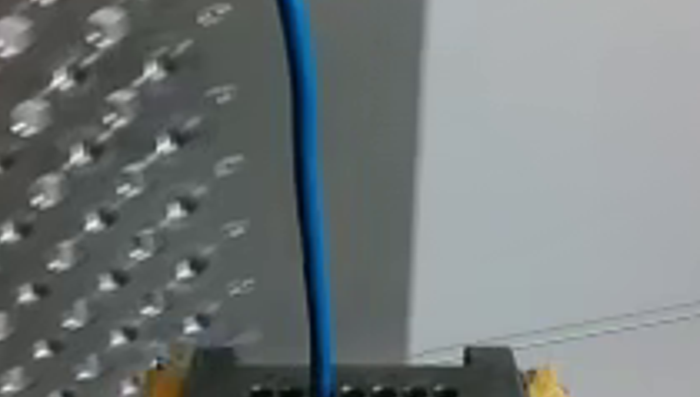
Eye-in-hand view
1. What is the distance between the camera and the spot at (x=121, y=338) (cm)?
27 cm
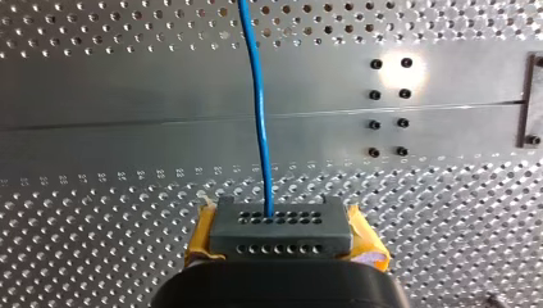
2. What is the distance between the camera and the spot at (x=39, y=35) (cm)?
36 cm
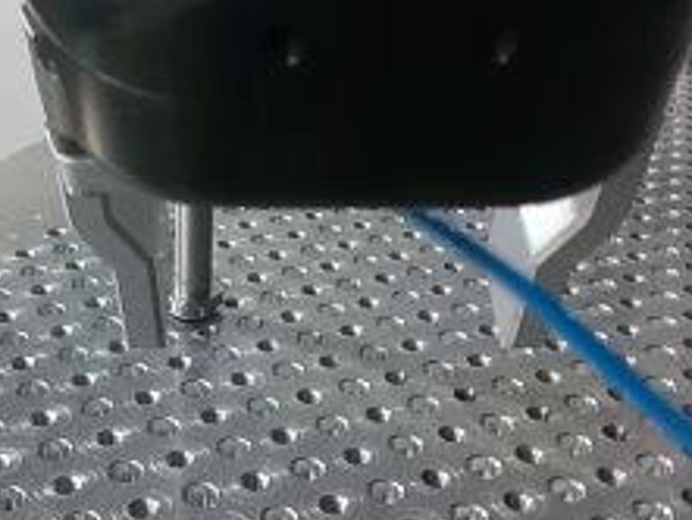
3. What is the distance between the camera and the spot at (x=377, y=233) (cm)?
37 cm
